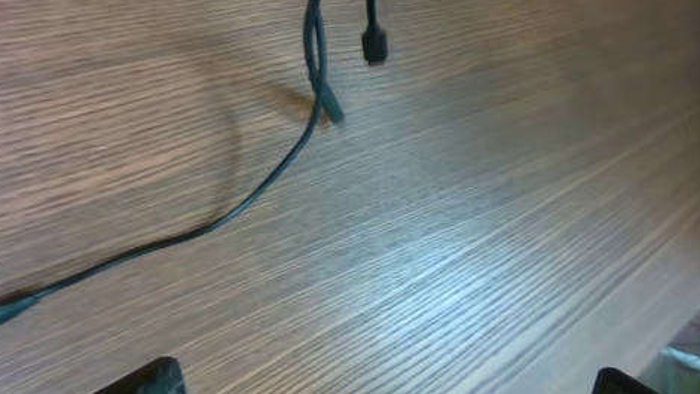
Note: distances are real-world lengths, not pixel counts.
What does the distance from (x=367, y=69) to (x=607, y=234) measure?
303mm

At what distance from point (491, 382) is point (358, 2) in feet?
1.002

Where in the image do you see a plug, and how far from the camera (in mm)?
(375, 49), 282 mm

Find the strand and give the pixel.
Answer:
[216, 223]

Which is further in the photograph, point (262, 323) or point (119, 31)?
point (262, 323)

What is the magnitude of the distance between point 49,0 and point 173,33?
1.81 inches

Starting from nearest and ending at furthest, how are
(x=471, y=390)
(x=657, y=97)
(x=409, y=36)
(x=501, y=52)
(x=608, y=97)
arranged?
(x=409, y=36) < (x=501, y=52) < (x=471, y=390) < (x=608, y=97) < (x=657, y=97)

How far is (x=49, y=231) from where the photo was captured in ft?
0.706

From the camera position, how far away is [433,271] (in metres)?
0.331

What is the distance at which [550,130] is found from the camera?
373 mm

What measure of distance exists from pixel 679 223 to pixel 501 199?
0.308m

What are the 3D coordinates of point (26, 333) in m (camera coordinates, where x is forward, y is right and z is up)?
(0.216, -0.138, -0.059)

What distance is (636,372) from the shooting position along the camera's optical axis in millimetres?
519

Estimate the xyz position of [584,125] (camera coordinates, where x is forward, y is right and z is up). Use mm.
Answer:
(395, 200, 61)

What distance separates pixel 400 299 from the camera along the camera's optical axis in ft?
1.049

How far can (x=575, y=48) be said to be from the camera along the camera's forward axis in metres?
0.374

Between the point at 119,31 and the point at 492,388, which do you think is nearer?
the point at 119,31

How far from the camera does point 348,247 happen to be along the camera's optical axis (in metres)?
0.293

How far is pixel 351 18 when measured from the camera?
27.2cm
